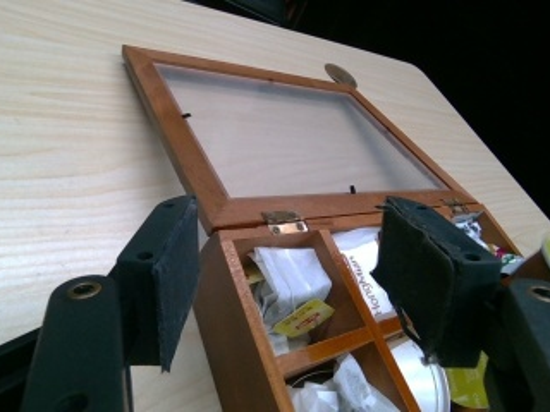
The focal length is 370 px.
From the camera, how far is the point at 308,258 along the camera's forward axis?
8.12 inches

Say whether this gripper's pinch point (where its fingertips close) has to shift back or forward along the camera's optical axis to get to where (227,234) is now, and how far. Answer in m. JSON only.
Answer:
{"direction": "forward", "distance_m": 0.064}

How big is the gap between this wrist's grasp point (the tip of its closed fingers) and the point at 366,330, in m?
0.096

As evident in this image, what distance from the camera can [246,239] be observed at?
183 mm

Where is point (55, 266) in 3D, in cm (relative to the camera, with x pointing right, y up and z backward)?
(-10.9, -3.0, -18.0)

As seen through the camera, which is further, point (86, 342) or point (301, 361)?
point (301, 361)

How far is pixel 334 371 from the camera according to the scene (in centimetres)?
17.3

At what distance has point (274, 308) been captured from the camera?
176 mm

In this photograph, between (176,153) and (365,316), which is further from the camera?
(176,153)

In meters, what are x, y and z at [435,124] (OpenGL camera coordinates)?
(0.227, 0.116, -0.536)

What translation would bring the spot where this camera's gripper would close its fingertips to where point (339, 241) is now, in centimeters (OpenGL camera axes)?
(3.4, -1.4, -11.4)

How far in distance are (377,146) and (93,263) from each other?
0.917 feet

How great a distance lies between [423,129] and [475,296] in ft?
1.554

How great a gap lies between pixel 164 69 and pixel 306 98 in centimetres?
14.6

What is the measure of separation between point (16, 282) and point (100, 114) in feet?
0.423

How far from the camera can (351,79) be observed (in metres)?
0.491

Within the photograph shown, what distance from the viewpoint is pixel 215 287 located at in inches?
7.03

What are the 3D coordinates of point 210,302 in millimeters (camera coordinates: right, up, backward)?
(-32, -48, -184)

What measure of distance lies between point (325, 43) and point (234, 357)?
46.9 cm

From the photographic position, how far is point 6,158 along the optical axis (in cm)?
19.9

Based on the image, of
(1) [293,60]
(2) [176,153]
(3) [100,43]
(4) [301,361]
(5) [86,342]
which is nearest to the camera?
(5) [86,342]

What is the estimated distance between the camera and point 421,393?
0.604 ft

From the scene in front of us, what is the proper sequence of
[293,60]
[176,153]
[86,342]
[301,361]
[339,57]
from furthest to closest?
1. [339,57]
2. [293,60]
3. [176,153]
4. [301,361]
5. [86,342]

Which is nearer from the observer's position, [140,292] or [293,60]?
[140,292]

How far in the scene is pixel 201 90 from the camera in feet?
0.983

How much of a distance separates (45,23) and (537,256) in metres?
0.376

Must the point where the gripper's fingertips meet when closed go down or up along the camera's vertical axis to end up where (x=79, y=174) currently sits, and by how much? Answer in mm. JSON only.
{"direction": "up", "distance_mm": 26}
